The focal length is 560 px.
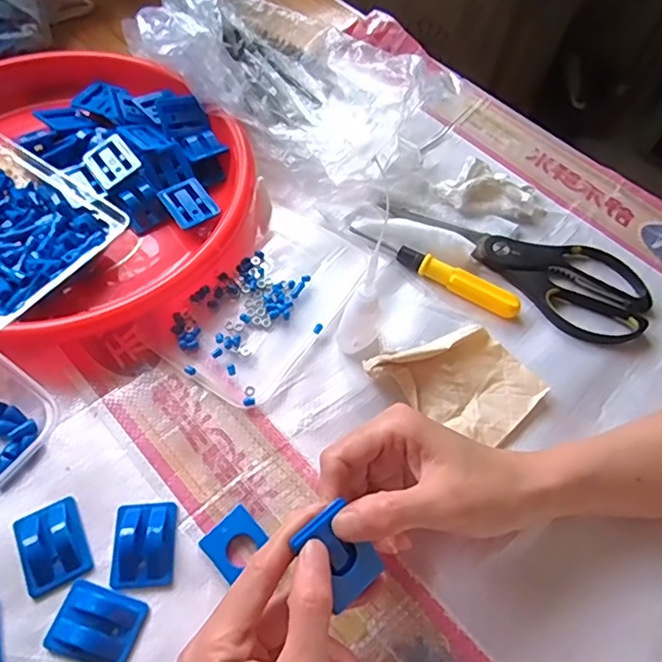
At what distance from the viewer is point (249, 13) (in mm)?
553

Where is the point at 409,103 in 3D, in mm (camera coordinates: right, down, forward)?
(68, -198, 475)

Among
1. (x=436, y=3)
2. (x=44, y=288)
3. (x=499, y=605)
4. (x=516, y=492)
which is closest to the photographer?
(x=516, y=492)

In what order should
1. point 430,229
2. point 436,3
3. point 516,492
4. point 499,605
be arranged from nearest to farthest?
point 516,492 → point 499,605 → point 430,229 → point 436,3

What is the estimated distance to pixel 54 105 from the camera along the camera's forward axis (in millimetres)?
495

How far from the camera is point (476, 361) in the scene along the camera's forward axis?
0.403m

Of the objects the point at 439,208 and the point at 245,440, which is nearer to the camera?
the point at 245,440

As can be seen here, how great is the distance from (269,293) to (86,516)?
0.615ft

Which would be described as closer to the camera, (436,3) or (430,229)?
(430,229)

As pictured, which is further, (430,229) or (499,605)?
(430,229)

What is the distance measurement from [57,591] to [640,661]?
1.078 feet

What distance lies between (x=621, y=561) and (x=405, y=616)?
0.136 m

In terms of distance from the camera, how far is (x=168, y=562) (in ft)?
1.091

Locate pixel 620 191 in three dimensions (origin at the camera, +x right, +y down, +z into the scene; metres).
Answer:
(0.271, -0.131, 0.522)

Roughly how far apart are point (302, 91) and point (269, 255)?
191 mm

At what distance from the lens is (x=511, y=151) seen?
53.5 cm

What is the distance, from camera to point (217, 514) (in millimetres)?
350

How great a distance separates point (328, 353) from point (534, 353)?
0.154 metres

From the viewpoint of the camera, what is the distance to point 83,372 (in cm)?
38.9

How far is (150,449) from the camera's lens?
1.200 feet

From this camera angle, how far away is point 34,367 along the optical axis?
15.09 inches

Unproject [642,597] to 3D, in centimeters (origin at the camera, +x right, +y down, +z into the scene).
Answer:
(18.3, 15.5, 34.9)

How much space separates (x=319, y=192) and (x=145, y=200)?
0.144 meters
